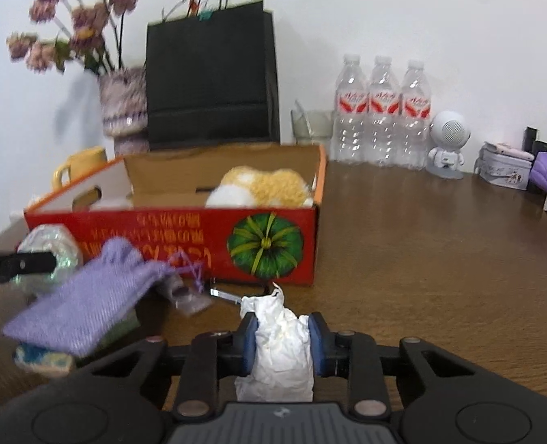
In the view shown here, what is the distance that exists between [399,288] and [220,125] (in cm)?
43.7

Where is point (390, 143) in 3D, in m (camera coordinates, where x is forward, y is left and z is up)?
(0.560, -0.231, 0.161)

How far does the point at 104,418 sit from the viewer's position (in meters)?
0.044

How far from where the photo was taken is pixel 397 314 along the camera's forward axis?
0.682ft

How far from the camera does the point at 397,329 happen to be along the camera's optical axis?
194 mm

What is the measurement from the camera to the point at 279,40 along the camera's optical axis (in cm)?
55.3

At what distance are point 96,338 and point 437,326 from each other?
0.228 m

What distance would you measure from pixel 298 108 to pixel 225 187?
369mm

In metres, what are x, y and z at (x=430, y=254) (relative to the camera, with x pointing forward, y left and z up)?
(0.280, -0.162, -0.031)

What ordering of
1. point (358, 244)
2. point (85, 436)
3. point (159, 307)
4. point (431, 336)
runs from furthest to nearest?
point (358, 244) > point (159, 307) > point (431, 336) > point (85, 436)

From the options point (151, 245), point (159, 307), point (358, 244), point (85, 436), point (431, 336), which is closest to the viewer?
point (85, 436)

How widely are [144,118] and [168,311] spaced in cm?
51.4

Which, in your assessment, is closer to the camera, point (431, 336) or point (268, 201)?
point (431, 336)

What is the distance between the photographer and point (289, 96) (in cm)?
60.3

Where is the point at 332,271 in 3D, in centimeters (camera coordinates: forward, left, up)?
(26.4, -5.3, -4.4)

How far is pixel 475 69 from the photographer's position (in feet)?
1.561

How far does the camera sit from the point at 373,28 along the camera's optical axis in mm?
500

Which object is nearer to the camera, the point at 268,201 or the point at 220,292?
the point at 220,292

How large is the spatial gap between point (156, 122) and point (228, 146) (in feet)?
0.762

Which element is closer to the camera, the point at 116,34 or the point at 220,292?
the point at 220,292

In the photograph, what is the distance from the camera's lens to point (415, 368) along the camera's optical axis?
67 millimetres

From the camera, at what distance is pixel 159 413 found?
1.93 inches

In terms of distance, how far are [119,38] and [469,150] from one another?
782 millimetres
